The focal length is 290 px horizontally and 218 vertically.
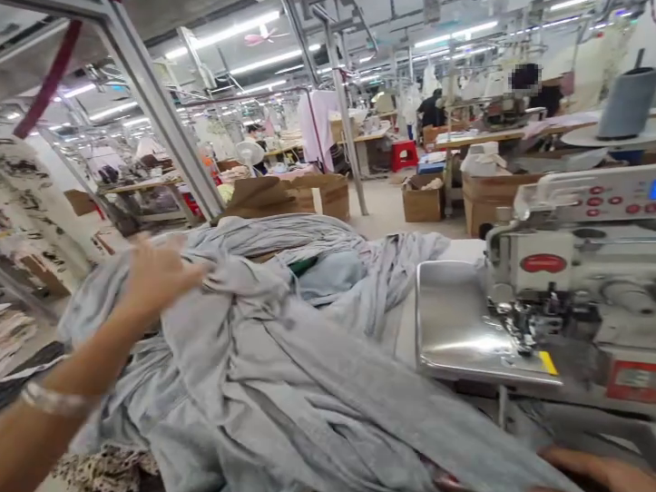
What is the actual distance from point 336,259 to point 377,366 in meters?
0.29

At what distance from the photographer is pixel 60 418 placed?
0.23 meters

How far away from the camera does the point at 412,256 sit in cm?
60.7

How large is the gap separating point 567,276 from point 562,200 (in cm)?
9.3

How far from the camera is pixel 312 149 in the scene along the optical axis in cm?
325.9

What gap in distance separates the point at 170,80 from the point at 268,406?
3.26m

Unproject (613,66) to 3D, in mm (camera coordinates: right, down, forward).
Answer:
(3003, -2524, 3088)

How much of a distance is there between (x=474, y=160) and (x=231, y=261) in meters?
1.64

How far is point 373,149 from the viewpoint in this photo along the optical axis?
3712mm

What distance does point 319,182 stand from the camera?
6.808ft

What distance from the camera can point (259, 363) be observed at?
1.369 feet

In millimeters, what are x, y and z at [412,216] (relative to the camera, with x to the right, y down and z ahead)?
(662, -325, 2333)

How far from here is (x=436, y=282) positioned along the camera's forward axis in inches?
18.36

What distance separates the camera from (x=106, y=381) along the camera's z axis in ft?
0.83

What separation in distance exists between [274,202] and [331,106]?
8.830 feet

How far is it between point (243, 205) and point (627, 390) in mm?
759

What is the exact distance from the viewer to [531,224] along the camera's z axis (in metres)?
0.26

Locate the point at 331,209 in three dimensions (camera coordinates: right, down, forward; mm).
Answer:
(17, -390, 2233)
